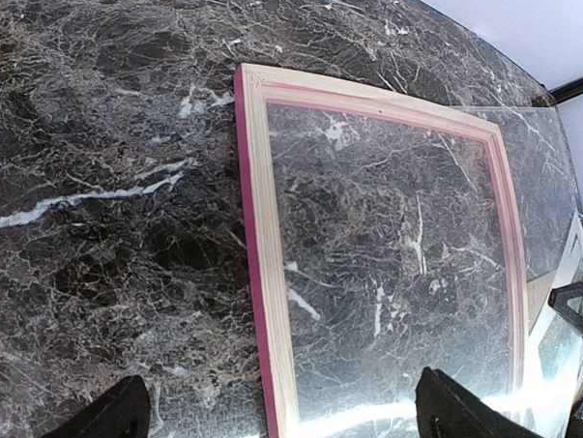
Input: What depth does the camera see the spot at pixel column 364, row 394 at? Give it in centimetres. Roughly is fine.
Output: Roughly 23cm.
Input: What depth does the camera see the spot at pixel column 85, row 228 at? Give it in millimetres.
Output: Somewhere near 166mm.
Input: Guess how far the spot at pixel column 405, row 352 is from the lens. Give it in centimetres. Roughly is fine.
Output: Maybe 25cm.
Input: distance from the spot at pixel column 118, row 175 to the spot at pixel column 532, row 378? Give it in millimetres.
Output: 532mm or so.
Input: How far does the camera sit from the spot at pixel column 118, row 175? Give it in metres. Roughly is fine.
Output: I'd estimate 0.18m.
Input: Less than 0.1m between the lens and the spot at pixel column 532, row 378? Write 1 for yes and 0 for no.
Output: 0
